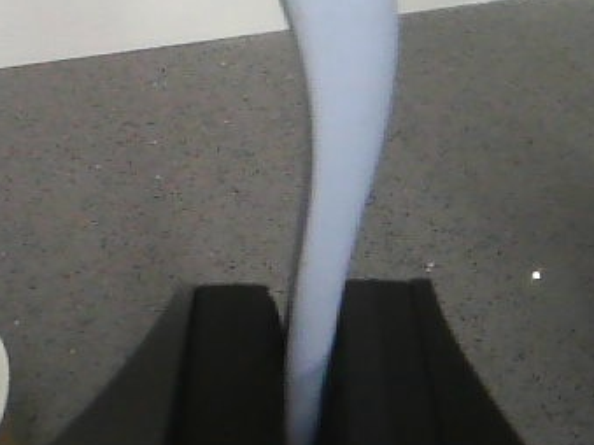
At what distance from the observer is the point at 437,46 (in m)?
0.659

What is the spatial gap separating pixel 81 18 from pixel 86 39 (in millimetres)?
18

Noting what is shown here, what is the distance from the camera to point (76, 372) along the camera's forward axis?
1.431ft

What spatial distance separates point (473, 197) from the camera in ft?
1.746

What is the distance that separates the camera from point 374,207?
0.526 m

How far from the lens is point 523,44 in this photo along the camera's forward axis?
2.168 feet

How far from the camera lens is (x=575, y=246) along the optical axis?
19.72 inches

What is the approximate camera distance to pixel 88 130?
0.577 m

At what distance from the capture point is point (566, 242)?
50.3 cm

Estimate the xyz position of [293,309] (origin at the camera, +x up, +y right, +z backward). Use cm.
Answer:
(-1.0, 0.0, -10.2)

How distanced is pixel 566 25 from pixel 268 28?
238 millimetres

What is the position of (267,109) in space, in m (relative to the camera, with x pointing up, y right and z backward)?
(0.078, -0.021, -0.597)

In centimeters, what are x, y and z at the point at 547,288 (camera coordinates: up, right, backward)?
(-3.5, 13.6, -47.8)

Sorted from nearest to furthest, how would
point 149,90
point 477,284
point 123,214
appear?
point 477,284, point 123,214, point 149,90

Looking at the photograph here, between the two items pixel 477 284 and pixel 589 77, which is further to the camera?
pixel 589 77

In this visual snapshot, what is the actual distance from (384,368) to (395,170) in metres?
0.459

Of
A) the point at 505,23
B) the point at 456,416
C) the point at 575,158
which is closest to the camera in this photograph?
the point at 456,416

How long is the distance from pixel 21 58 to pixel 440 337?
23.10 inches

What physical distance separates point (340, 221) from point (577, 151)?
1.646 feet

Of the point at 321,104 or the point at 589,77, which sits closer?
the point at 321,104

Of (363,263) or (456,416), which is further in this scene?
(363,263)

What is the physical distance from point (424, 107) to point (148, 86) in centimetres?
19.7

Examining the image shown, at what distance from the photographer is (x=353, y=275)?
1.578ft
